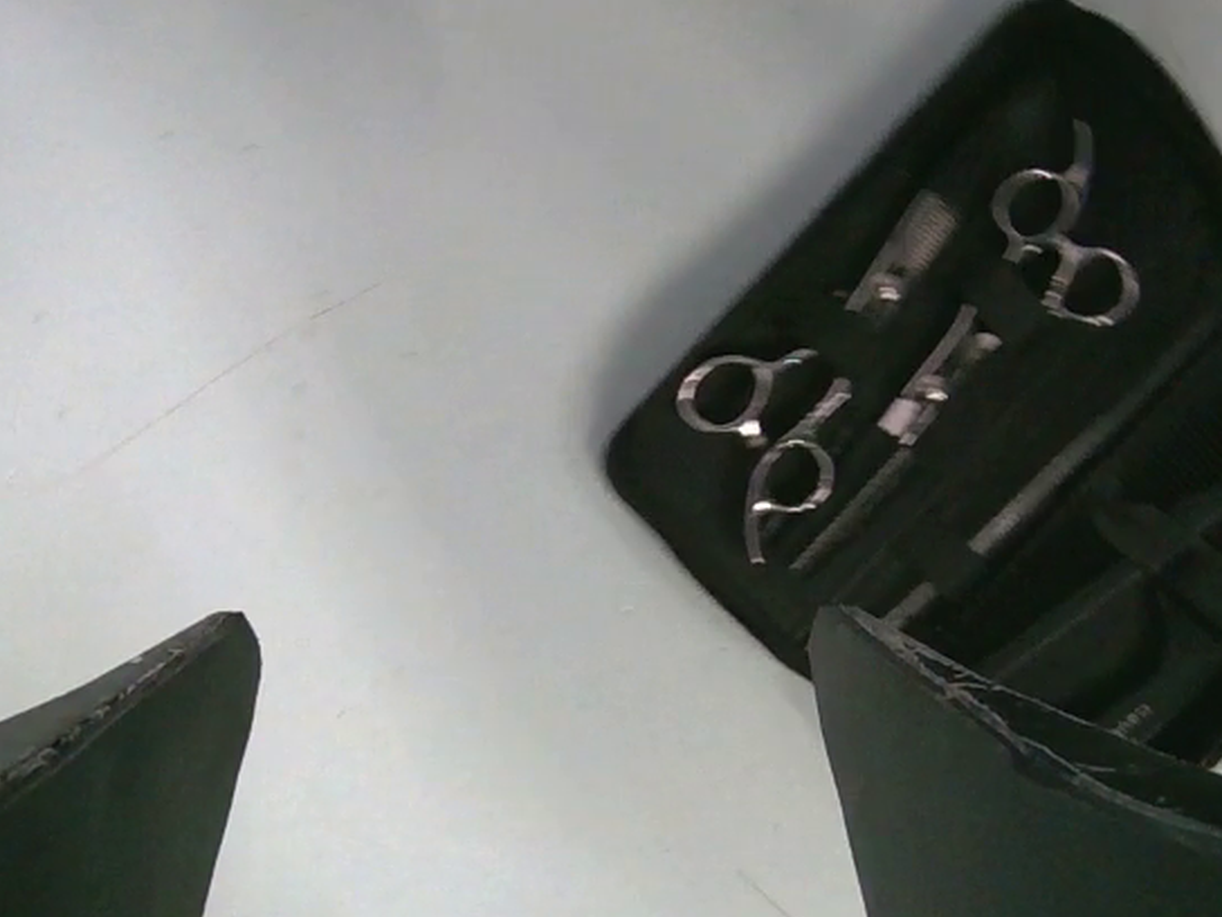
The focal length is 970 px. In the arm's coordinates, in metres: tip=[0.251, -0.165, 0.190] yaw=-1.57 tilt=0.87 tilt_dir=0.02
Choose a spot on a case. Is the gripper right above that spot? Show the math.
Case: at (1146, 513)
Going straight down, the gripper lands at: (552, 568)
Offset right in the image: about 0.193 m
Offset up in the image: about 0.017 m
Image right, in the arm's axes = (cos(yaw), sin(yaw)) = (cos(-1.57), sin(-1.57)) = (0.001, -1.000)
Image up, in the arm's axes = (-sin(yaw), cos(yaw)) = (1.000, 0.001)
Move = offset right * image right + offset up * image up = 0.193 * (0.001, -1.000) + 0.017 * (1.000, 0.001) = (0.017, -0.193) m
Goal = tip + move = (0.251, -0.165) + (0.017, -0.193) = (0.268, -0.358) m
Length of the move = sqrt(0.017^2 + (-0.193)^2) = 0.194 m
Lined up (within 0.02 m)? 0.194 >= 0.02, so no
